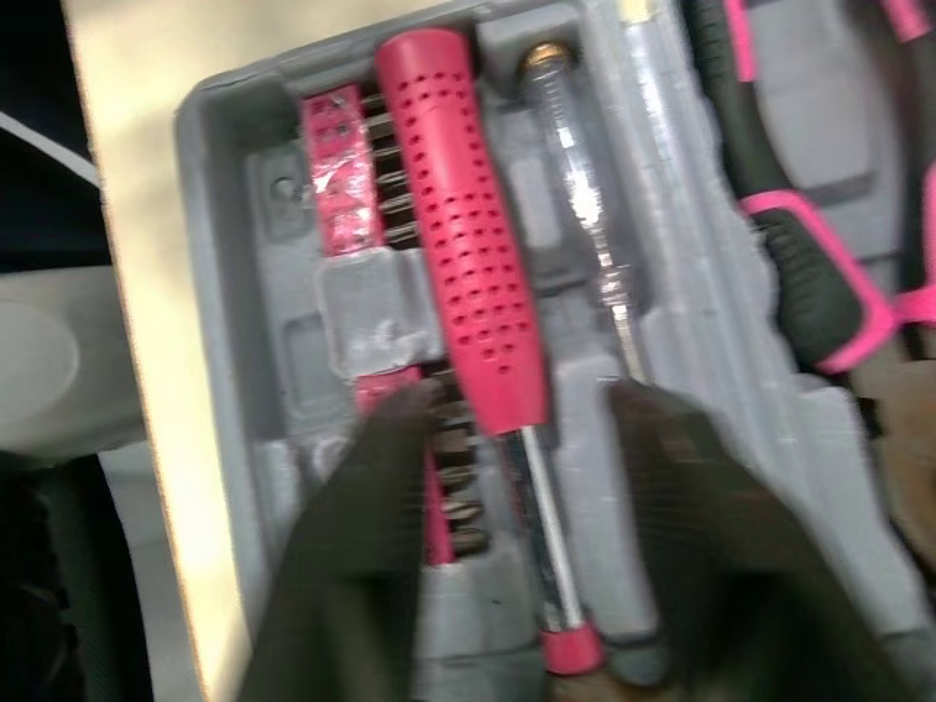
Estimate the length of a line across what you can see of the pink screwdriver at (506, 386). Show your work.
Actual span ≈ 15.8 cm
Endpoints: (415, 31), (580, 673)
Span in the image = sqrt((580 - 415)^2 + (673 - 31)^2) = 663 px
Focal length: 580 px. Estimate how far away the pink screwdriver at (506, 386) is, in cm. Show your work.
Distance = focal length * actual span / span in the image = 580 * 15.8 / 663 = 13.8 cm
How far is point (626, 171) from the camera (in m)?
0.136
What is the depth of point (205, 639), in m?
0.157
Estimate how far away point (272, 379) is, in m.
0.154
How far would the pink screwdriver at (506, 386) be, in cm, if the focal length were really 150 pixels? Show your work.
Distance = focal length * actual span / span in the image = 150 * 15.8 / 663 = 3.6 cm
